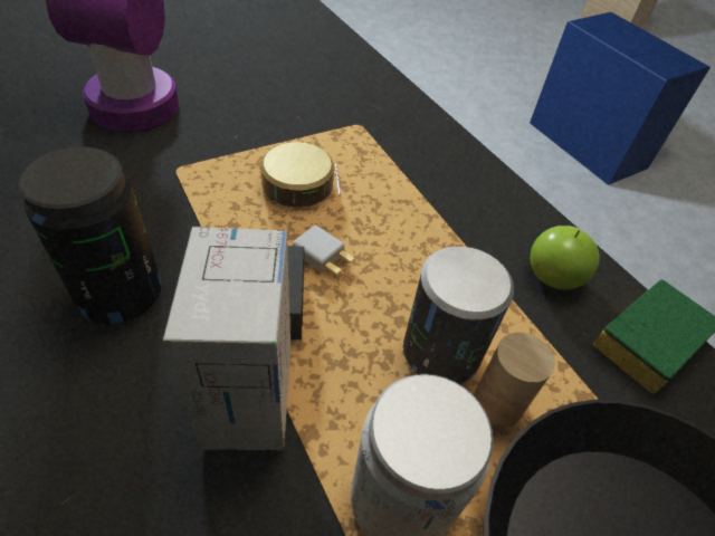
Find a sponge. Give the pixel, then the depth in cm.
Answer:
(656, 335), 49.9 cm

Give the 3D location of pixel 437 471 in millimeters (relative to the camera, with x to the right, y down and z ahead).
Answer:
(45, 114, 299)

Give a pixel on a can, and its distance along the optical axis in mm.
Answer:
(297, 174), 601 mm

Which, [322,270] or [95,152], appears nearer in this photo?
[95,152]

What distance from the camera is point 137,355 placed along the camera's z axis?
0.48 meters

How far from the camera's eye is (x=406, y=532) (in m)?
0.34

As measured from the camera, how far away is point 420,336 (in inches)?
17.54

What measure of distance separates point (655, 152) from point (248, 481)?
7.606 ft

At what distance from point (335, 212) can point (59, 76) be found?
1.549 feet

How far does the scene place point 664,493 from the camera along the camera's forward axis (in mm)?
427

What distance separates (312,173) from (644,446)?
41.7cm

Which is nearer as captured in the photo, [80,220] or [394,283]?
[80,220]

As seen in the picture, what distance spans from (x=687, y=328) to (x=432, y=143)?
1.241 ft

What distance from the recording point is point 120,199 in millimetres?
418

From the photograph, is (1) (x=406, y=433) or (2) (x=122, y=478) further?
(2) (x=122, y=478)

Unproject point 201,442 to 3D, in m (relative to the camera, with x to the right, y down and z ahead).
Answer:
(-0.121, 0.136, 0.414)

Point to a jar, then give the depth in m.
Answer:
[420,458], 0.303 m

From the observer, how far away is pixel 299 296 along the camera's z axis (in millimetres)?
479

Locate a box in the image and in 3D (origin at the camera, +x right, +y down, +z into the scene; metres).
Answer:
[232, 337], at (-0.072, 0.041, 0.310)

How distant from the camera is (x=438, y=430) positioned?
1.032 ft

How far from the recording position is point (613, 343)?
501mm
